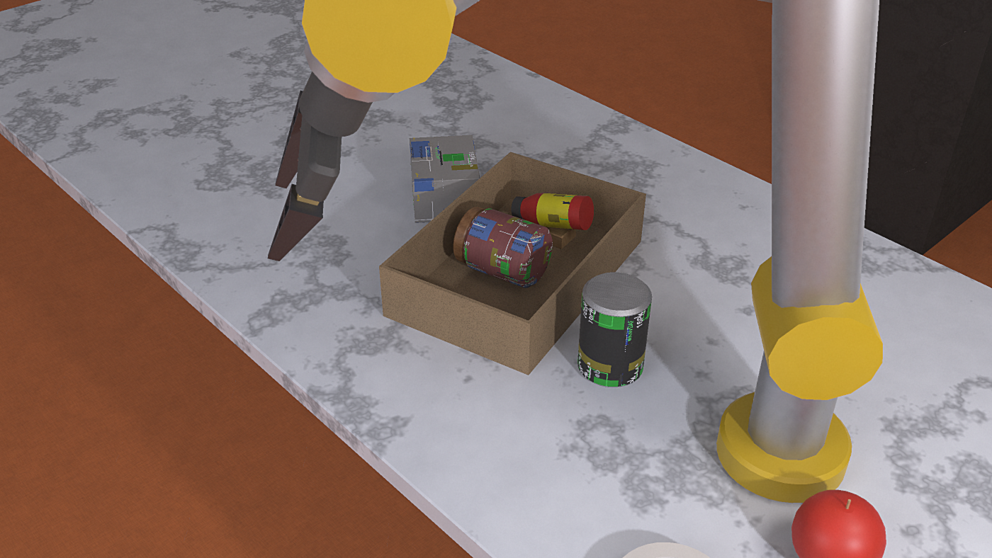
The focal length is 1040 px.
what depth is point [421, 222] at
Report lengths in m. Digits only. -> 1.40
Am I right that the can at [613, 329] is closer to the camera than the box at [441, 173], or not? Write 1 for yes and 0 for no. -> 1
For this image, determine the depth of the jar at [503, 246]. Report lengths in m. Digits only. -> 1.24
